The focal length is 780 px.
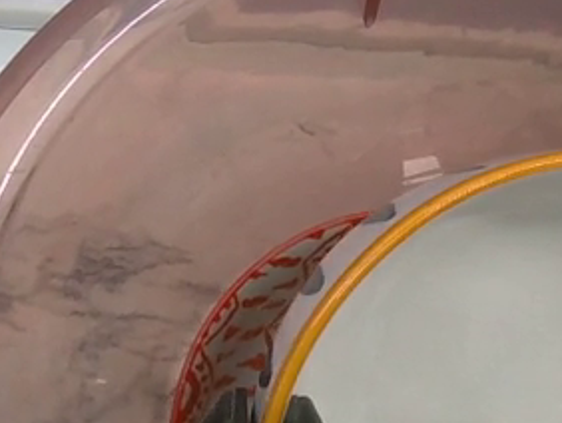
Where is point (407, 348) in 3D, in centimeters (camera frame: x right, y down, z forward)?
(2.5, 2.7, 15.5)

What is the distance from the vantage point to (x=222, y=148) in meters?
0.294

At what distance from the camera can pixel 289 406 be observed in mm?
129

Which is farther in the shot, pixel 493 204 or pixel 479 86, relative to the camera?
pixel 479 86

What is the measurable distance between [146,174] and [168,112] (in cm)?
2.5

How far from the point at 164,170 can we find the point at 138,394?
0.081 meters

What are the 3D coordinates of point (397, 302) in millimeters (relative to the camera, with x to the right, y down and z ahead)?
(23, 18, 152)

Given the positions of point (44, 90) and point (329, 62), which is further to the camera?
point (329, 62)

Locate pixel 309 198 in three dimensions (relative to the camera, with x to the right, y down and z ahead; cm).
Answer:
(1.1, -0.4, 28.9)

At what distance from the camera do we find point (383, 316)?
0.498 feet

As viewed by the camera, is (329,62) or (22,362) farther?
(329,62)

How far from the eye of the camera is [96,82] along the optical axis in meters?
0.128

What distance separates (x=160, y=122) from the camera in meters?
0.296

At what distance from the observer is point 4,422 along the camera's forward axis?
0.261 meters

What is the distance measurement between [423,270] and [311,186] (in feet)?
0.464

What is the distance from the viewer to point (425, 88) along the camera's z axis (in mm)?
305

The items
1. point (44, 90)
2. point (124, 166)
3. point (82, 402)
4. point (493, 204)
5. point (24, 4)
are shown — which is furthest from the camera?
point (24, 4)

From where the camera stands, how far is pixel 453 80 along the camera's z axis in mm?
306

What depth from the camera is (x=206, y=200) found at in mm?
287

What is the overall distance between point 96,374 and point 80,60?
0.164 m

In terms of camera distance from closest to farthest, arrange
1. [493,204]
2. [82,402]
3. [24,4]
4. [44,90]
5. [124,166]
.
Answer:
1. [44,90]
2. [493,204]
3. [82,402]
4. [124,166]
5. [24,4]

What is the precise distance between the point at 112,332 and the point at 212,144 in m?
0.078

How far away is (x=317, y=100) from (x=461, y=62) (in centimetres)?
5.8
